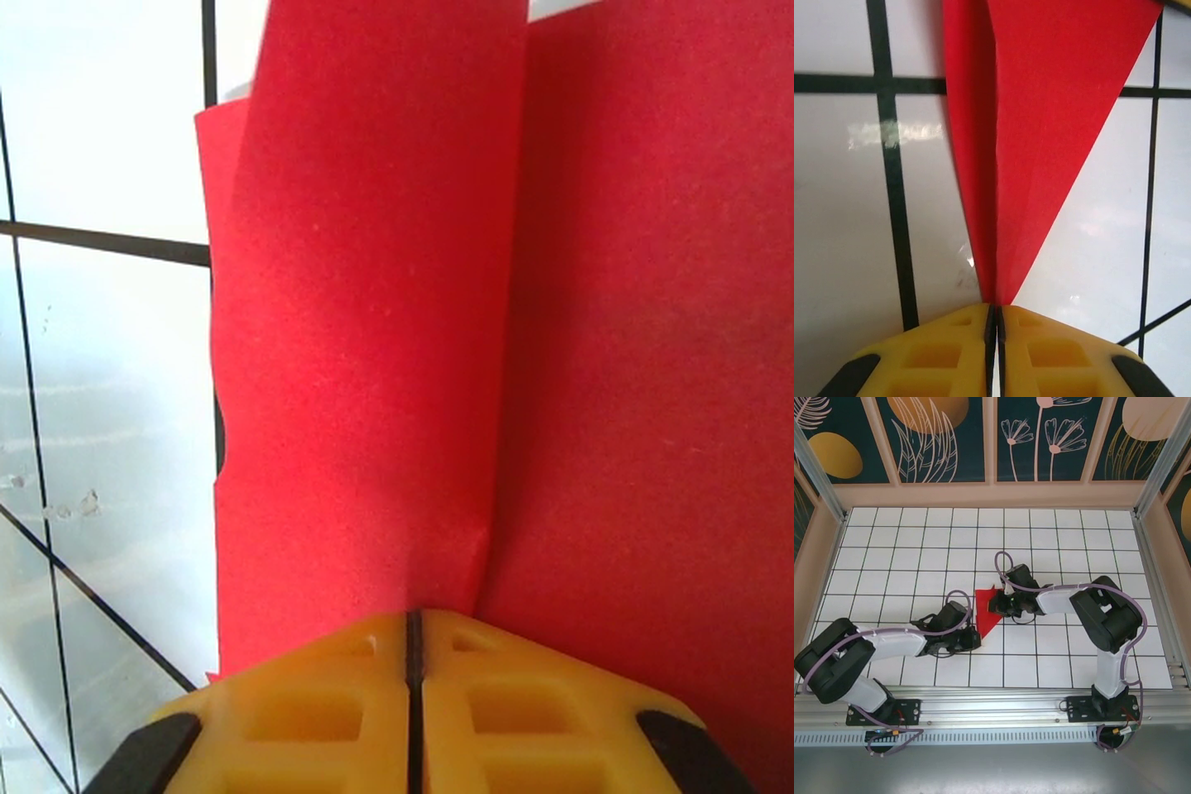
To center the paper at [669, 332] on the gripper's axis, what sideways and vertical motion is required (meters)? Reply in plain English. Answer: The end effector points straight at the paper at [669, 332] after shifting 0.02 m right and 0.05 m up.
How far is the paper at [669, 332] from me, looking through this camera (meters)? Reply in plain English. Answer: The distance from the camera to the paper at [669, 332] is 0.06 m.
